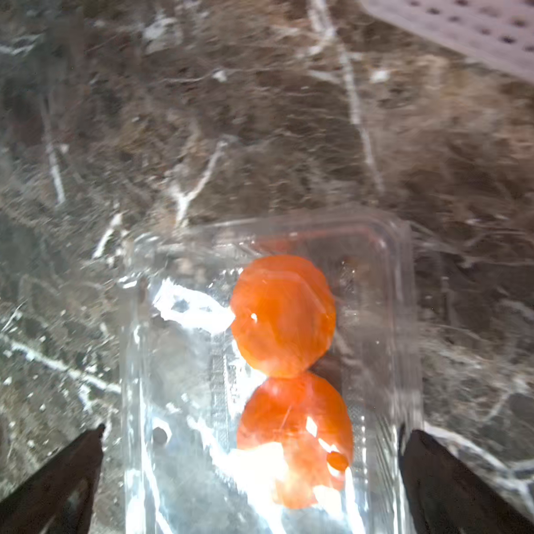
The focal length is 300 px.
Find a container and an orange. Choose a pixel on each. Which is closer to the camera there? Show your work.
Container: at (190, 381), depth ≈ 20.8 cm
Orange: at (282, 301), depth ≈ 14.4 cm
Comparison: 14.4 < 20.8
Answer: orange
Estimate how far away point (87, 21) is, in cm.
23.8
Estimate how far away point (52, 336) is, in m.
0.249
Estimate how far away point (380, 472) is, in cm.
16.9
